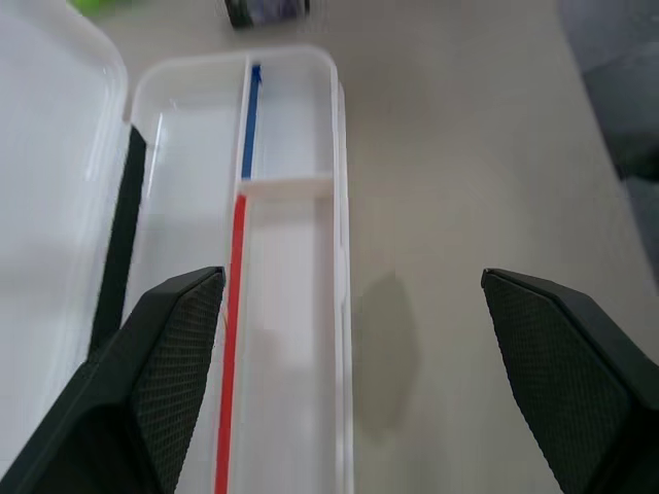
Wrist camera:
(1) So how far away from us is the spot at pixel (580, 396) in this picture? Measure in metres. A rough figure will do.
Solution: 0.07m
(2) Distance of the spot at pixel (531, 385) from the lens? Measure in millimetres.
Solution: 81mm
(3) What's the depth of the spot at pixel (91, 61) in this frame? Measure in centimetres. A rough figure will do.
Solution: 15cm
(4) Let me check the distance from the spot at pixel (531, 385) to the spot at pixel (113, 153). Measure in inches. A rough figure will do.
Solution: 6in
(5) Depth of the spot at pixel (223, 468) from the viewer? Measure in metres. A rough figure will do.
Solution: 0.14m
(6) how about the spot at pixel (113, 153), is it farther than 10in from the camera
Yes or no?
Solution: no
